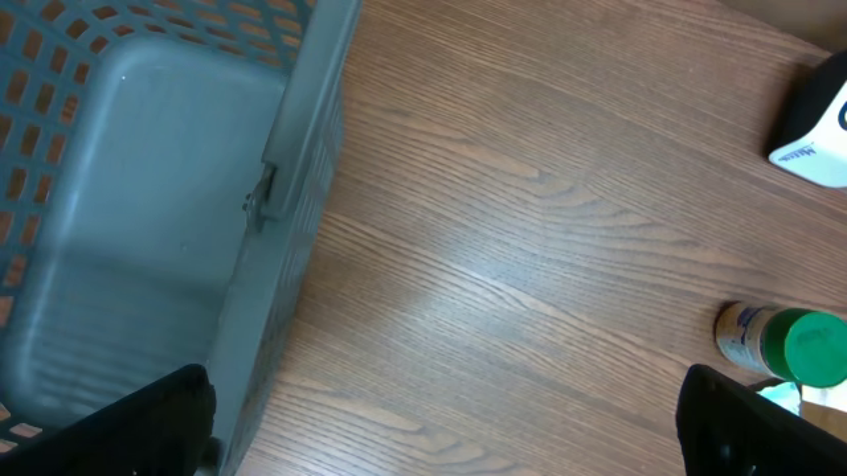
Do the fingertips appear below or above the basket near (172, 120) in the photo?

Below.

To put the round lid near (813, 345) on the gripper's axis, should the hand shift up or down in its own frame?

Down.

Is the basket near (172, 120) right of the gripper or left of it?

Left.

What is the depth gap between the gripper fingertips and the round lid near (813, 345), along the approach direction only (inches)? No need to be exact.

9 inches.

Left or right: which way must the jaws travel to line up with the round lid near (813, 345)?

Right.

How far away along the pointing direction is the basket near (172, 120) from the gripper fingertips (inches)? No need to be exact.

13 inches.

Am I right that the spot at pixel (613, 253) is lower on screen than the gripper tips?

No.

